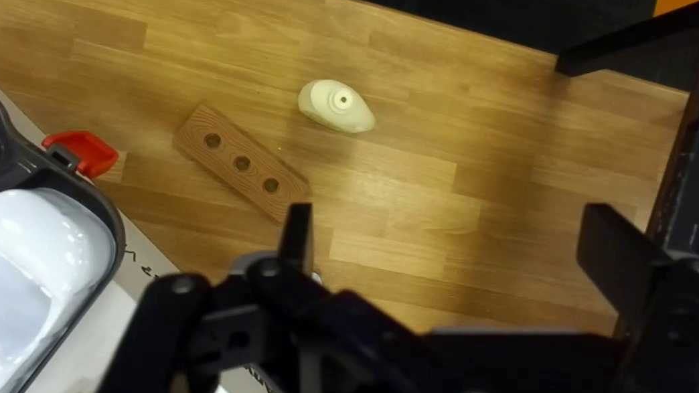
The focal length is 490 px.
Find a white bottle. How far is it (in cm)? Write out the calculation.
Position in the image: (331, 103)
Opposite edges: (301, 90), (374, 121)
Size in pixels = √((374 − 301)² + (121 − 90)²) = 79 px
Actual size ≈ 6.0 cm
Distance = focal length × actual size ÷ size in pixels = 490 × 6.0 ÷ 79 = 37.2 cm
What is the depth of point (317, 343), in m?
0.091
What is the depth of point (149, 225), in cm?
41.2
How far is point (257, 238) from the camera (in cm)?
42.5
